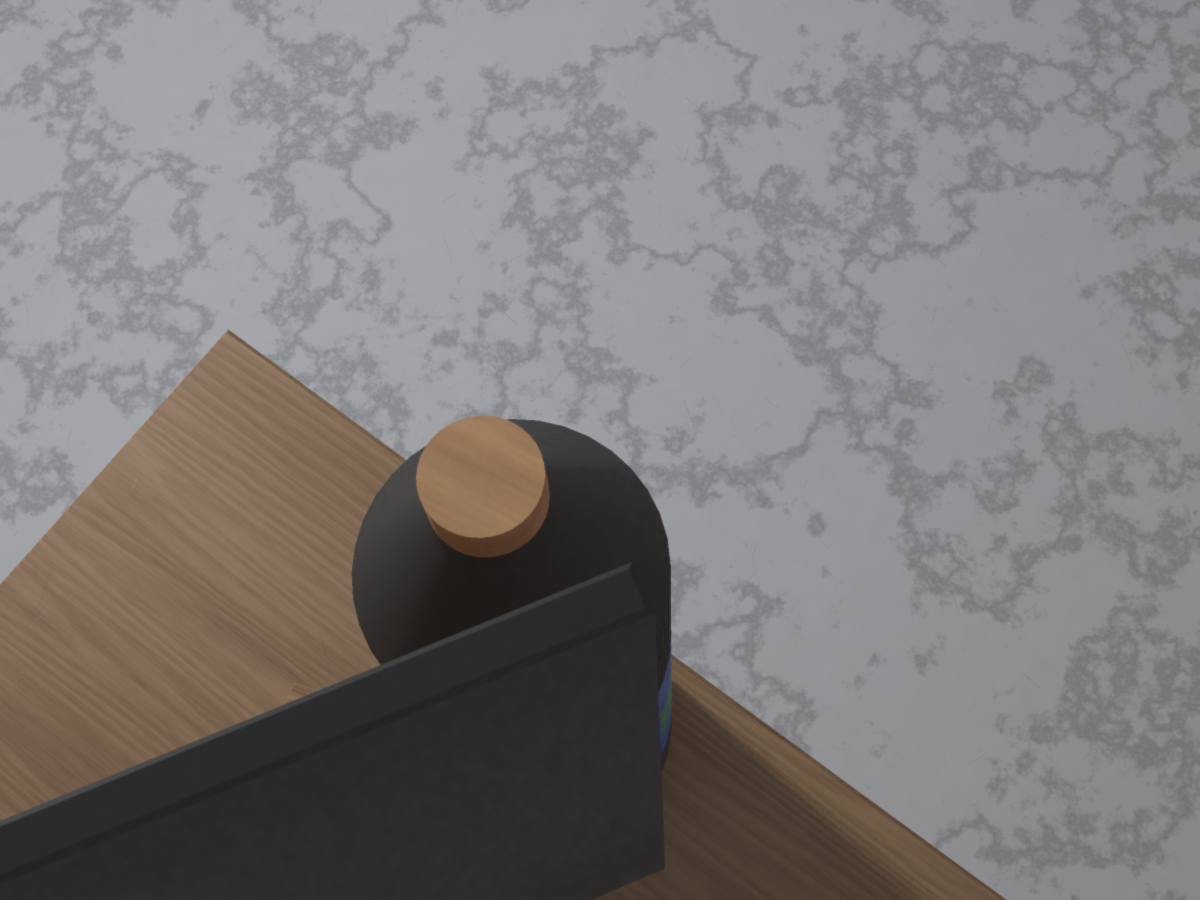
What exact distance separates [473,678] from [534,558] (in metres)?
0.187

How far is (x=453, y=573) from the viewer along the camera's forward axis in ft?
1.379

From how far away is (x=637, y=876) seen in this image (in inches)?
20.64

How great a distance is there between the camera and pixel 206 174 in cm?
178.9

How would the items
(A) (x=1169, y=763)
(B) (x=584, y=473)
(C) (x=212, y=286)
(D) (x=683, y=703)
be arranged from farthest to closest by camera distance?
1. (C) (x=212, y=286)
2. (A) (x=1169, y=763)
3. (D) (x=683, y=703)
4. (B) (x=584, y=473)

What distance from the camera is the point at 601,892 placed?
525mm

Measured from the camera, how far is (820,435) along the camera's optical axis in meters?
1.664

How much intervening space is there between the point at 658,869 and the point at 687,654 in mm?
1069

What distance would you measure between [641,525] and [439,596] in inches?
2.46

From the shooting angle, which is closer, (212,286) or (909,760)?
(909,760)

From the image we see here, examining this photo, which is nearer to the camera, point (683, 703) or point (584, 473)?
point (584, 473)

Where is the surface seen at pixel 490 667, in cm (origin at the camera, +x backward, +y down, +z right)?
(-23.2, 2.9, -1.5)

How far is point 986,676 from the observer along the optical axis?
157.8 cm

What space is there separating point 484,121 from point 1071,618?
0.778 metres

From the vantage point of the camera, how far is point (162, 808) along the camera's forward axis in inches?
8.95

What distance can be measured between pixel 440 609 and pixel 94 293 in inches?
55.63

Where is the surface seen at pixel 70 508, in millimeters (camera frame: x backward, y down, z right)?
(-730, 25, -226)

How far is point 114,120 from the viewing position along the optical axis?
1.815m

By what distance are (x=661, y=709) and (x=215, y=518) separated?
0.810 ft

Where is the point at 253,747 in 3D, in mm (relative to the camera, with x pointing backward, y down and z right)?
(-229, 40, -46)

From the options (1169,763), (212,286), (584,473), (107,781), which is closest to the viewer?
(107,781)

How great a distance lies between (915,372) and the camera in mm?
1682

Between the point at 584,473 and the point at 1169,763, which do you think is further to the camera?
the point at 1169,763
